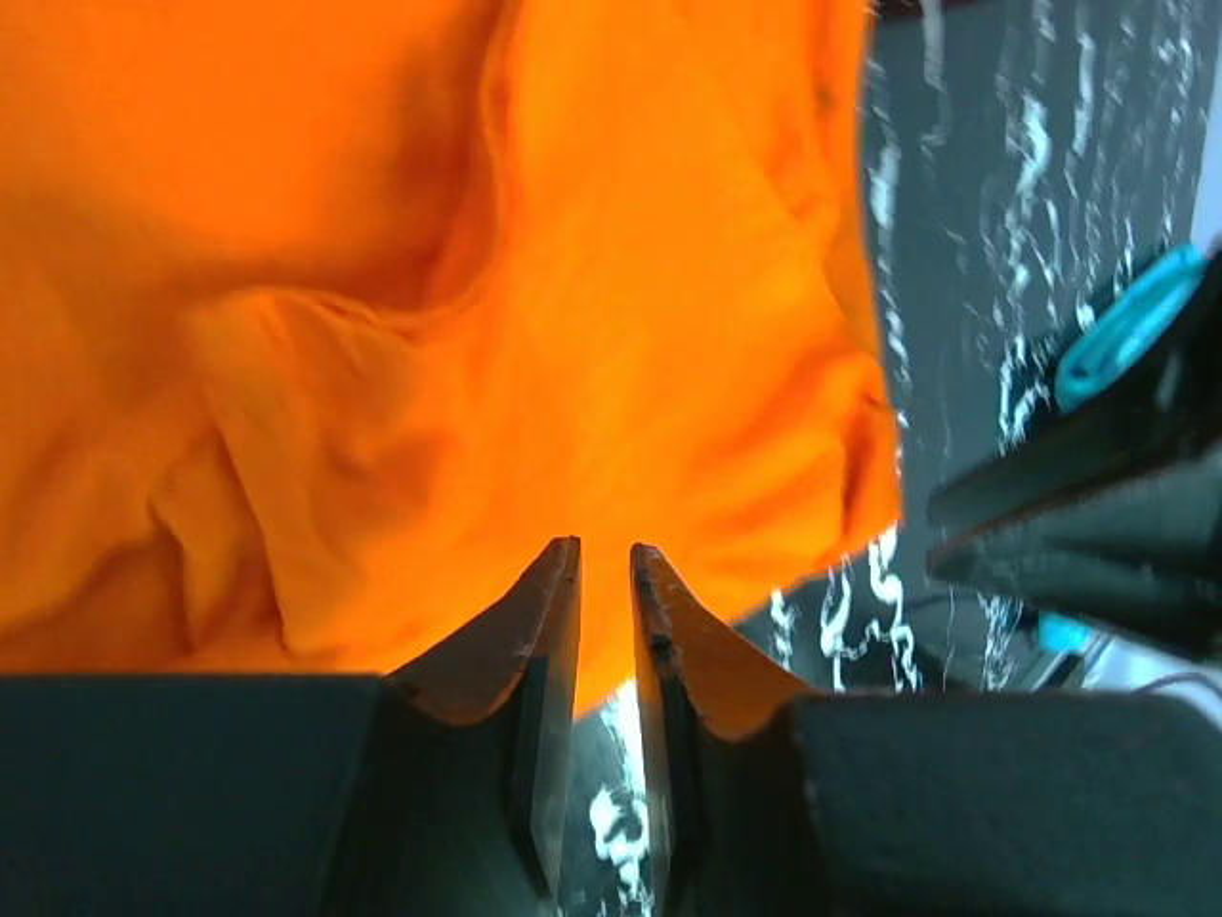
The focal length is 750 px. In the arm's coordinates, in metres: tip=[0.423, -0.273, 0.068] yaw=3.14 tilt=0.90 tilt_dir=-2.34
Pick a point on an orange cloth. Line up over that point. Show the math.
Orange cloth: at (575, 218)
Going straight down, the gripper lands at: (491, 509)
Gap right in the image: about 0.024 m
Gap up in the image: about 0.067 m
Image right, in the arm's axes = (cos(yaw), sin(yaw)) = (cos(3.14), sin(3.14)) = (-1.000, 0.002)
Image up, in the arm's axes = (-sin(yaw), cos(yaw)) = (-0.002, -1.000)
Move = gap right * image right + gap up * image up = 0.024 * (-1.000, 0.002) + 0.067 * (-0.002, -1.000) = (-0.024, -0.067) m
New position = tip + move = (0.423, -0.273) + (-0.024, -0.067) = (0.399, -0.340) m
Length of the move = sqrt((-0.024)^2 + (-0.067)^2) = 0.071 m
Already lined up (within 0.02 m)? 0.071 >= 0.02, so no
